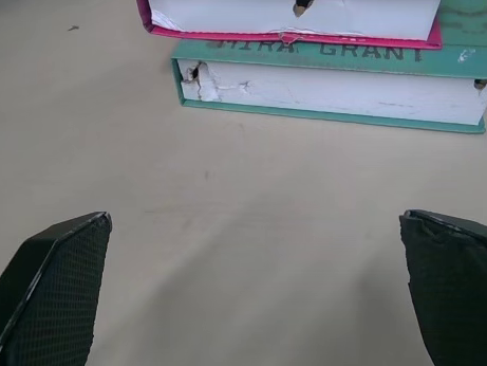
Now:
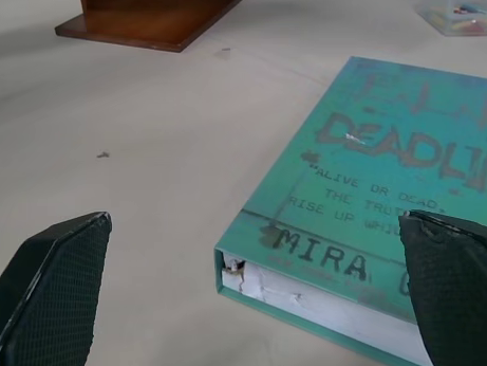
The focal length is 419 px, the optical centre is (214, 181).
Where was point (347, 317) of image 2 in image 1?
[284, 89]
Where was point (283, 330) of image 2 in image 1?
[238, 118]
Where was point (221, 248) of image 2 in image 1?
[176, 56]
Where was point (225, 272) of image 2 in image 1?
[184, 84]
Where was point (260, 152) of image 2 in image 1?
hidden
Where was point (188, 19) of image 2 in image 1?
out of view
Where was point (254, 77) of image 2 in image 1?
out of view
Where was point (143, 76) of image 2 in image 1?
out of view
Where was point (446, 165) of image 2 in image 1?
out of view
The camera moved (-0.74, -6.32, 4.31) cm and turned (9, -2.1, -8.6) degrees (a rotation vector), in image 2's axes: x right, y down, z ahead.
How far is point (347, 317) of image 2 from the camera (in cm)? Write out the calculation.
Same point in image 1: (284, 89)
Lens distortion: small
With the camera's turn undone = (284, 89) rotated by (-9, 2.1, 8.6) degrees = (306, 168)
Disparity in y = 168 - 317 = -149 px
Pixels from centre = 168 - 181 = -13 px
Depth = (focal length * move down - pixels from centre * move ahead) / disparity = (419 * (-6.32) - (-13) * 4.31) / (-149) = (-2648.08 - (-56.03)) / (-149) = -2592.05 / (-149) = 17.4 cm
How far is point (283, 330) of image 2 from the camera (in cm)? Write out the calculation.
Same point in image 1: (238, 118)
Lens distortion: small
With the camera's turn undone = (238, 118) rotated by (-9, 2.1, 8.6) degrees = (257, 189)
Disparity in y = 189 - 330 = -141 px
Pixels from centre = 189 - 181 = 8 px
Depth = (focal length * move down - pixels from centre * move ahead) / disparity = (419 * (-6.32) - 8 * 4.31) / (-141) = (-2648.08 - 34.48) / (-141) = -2682.56 / (-141) = 19.0 cm
